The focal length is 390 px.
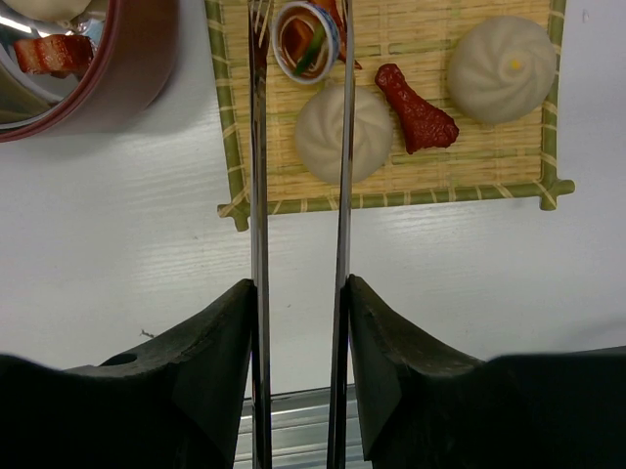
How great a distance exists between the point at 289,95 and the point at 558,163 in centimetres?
18.9

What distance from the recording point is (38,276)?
0.293m

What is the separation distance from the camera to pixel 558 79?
0.806 feet

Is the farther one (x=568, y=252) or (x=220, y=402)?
(x=568, y=252)

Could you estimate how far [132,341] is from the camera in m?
0.310

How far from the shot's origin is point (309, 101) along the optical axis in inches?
9.12

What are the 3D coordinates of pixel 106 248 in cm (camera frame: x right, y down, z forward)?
(-15.5, 0.8, 28.6)

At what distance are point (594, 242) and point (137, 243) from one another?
335 mm

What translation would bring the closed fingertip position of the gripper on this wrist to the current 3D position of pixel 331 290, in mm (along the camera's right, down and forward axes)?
(17, 21, 145)

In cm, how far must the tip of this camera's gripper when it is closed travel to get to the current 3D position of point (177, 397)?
9.8

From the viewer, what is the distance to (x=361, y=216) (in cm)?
27.4

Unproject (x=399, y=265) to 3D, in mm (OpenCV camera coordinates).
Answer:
(62, 21, 286)

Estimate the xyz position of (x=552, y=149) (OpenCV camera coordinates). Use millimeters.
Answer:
(150, -56, 242)

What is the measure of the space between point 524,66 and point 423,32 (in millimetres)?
64

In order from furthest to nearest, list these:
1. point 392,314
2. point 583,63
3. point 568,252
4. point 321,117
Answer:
point 568,252, point 583,63, point 321,117, point 392,314

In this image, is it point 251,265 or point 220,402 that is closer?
point 220,402

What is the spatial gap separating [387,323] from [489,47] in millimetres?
185

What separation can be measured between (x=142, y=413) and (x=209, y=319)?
5.2cm

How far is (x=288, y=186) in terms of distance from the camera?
0.258 m

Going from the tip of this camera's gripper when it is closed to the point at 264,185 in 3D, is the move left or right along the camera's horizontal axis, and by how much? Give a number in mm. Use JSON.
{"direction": "left", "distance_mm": 27}

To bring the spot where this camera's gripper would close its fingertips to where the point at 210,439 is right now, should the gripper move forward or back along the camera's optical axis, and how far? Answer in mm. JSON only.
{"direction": "back", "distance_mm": 81}

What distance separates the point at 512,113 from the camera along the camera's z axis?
22.2 cm

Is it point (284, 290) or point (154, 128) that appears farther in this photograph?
point (284, 290)

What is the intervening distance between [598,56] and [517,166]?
0.275ft

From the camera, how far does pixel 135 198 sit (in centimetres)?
27.4

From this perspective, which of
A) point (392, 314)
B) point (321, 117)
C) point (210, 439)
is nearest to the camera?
point (210, 439)

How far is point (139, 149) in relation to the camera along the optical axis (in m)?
0.264
